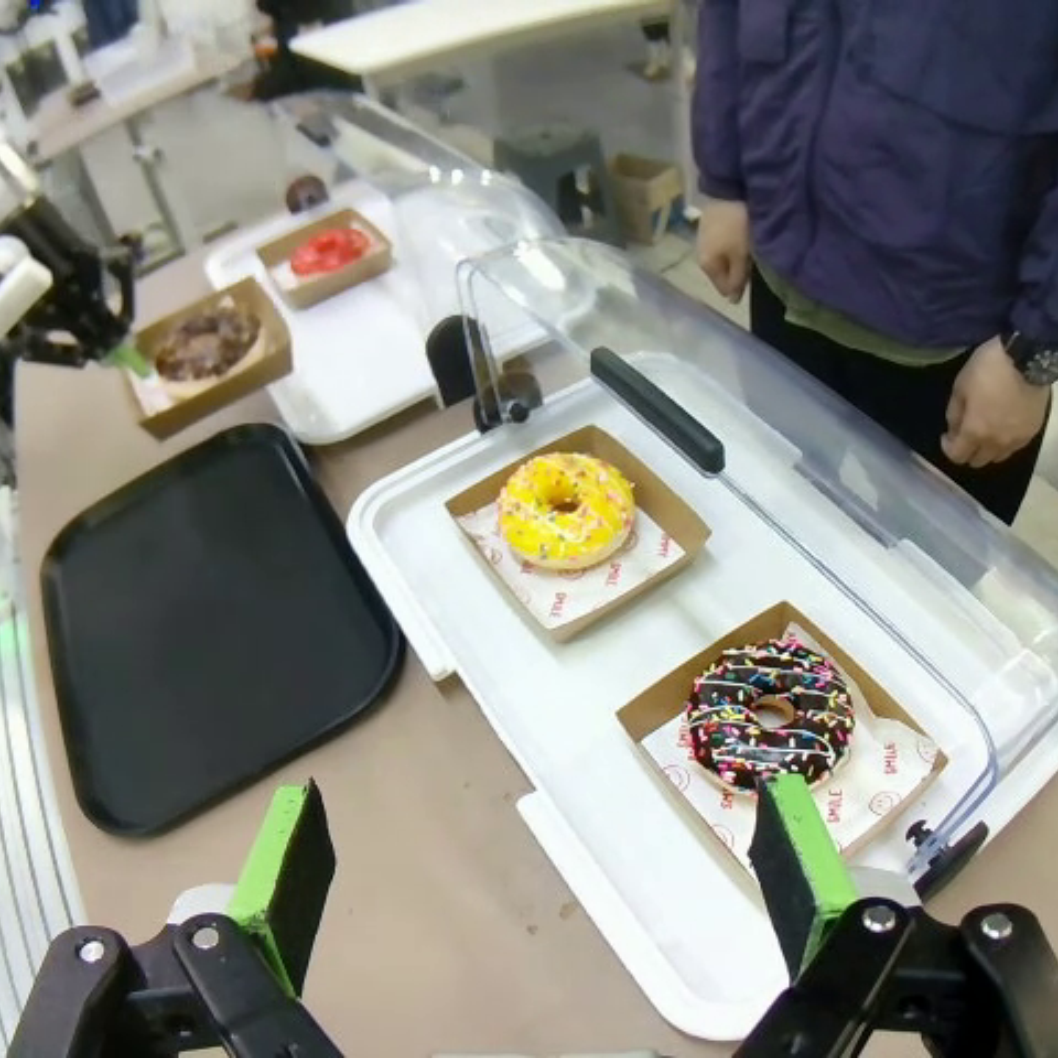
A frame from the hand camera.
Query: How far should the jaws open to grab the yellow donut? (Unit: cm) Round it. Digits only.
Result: 9
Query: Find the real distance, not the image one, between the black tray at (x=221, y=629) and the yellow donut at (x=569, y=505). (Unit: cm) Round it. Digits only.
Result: 27
